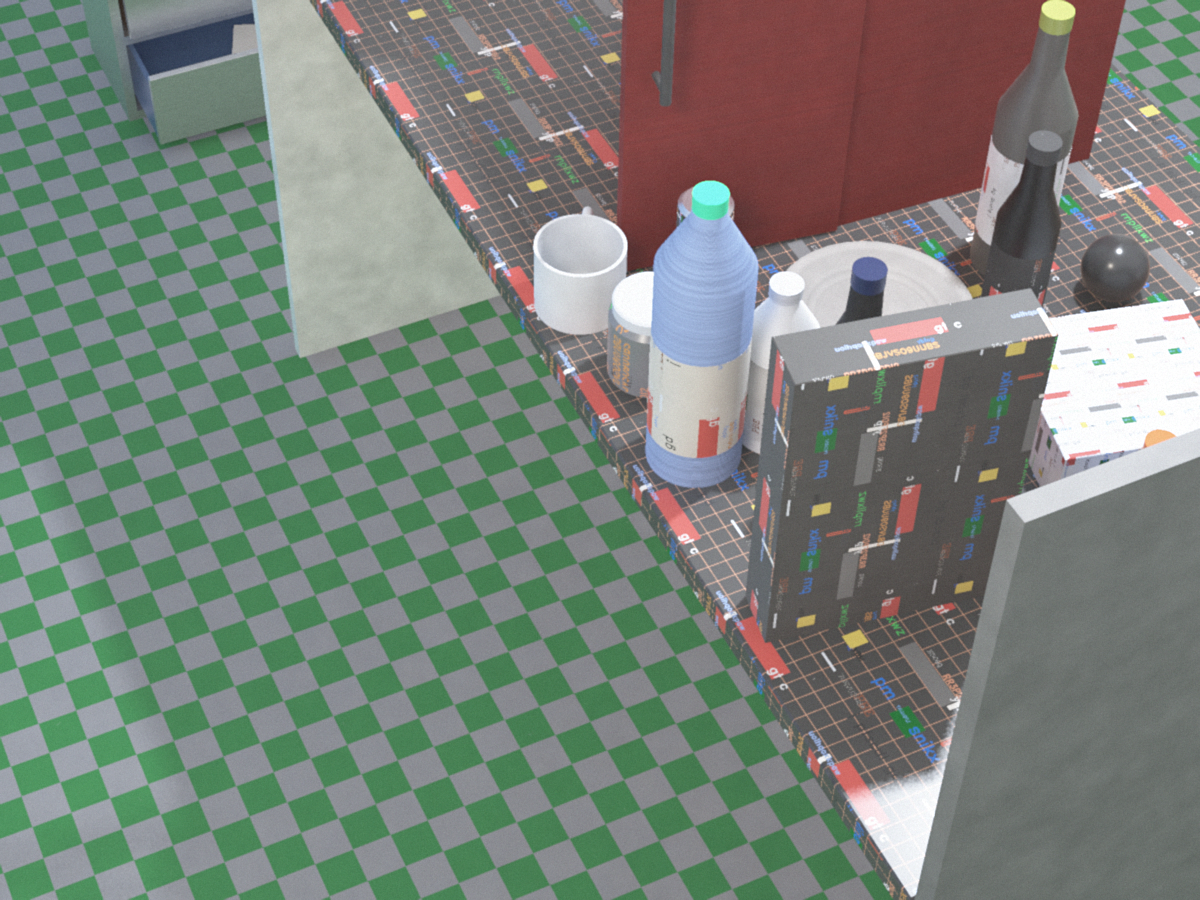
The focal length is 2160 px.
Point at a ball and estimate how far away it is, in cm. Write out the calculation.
Location: (1115, 267)
Edges: (1080, 268), (1149, 268)
Span in pixels = 1149 - 1080 = 69 px
Actual span: about 6.5 cm
Depth = focal length * actual span / span in pixels = 2160 * 6.5 / 69 = 203.5 cm
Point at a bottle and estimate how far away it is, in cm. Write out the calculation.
Location: (700, 344)
Edges: (651, 332), (751, 336)
Span in pixels = sqrt((751 - 651)^2 + (336 - 332)^2) = 100 px
Actual span: about 8.5 cm
Depth = focal length * actual span / span in pixels = 2160 * 8.5 / 100 = 183.6 cm
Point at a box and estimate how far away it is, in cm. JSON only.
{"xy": [892, 460], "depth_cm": 170.7}
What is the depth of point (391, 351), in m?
3.177
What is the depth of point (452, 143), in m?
2.287
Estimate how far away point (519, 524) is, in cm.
295.3
